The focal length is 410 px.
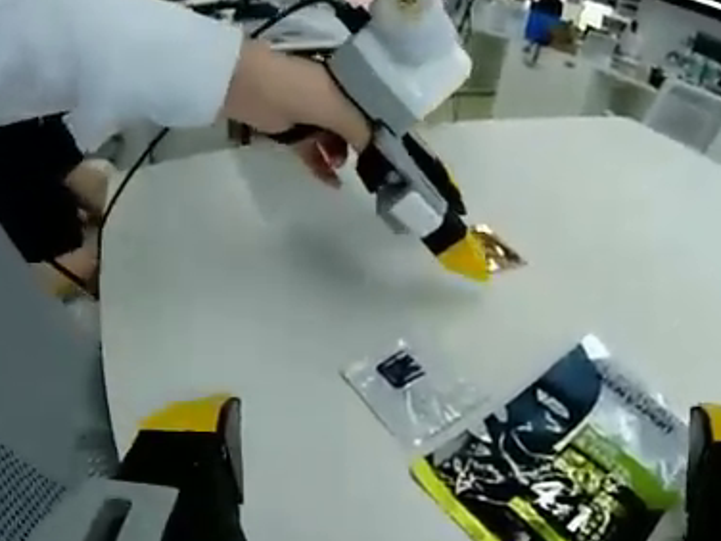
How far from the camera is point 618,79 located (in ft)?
6.52

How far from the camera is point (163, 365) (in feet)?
0.75

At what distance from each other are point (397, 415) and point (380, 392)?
0.059 feet

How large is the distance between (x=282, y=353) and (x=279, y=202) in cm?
18.4

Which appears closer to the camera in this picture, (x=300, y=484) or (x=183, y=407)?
(x=183, y=407)

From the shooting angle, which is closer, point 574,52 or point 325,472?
point 325,472

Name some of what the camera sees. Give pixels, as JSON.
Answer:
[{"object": "clear packet", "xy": [401, 384]}, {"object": "gold sachet", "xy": [488, 252]}]

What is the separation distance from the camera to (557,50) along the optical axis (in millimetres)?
2248

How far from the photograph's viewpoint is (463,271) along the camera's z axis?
0.927 ft

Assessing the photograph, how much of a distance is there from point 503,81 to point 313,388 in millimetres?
3164

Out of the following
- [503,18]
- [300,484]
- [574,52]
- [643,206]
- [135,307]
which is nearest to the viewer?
[300,484]

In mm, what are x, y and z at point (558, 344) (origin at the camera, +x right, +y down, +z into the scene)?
(135, 55, 256)

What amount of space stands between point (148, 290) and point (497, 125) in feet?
2.00

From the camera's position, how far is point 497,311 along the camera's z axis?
0.927 feet

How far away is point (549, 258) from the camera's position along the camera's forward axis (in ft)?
1.11

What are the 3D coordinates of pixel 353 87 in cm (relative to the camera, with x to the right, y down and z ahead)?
(-0.7, -10.2, 21.3)

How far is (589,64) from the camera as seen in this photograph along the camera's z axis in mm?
2052

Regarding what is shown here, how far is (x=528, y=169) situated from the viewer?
19.76 inches
